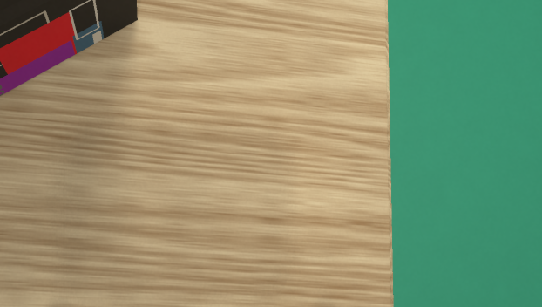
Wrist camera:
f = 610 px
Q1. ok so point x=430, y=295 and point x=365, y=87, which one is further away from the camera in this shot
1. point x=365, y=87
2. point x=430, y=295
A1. 2

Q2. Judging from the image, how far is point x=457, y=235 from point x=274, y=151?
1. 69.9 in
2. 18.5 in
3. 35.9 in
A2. 3

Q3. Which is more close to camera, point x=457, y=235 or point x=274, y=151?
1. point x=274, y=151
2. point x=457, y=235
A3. 1

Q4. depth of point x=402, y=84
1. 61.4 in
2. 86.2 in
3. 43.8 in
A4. 3

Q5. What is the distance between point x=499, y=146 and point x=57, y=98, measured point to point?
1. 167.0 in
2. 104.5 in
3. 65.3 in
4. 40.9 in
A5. 4

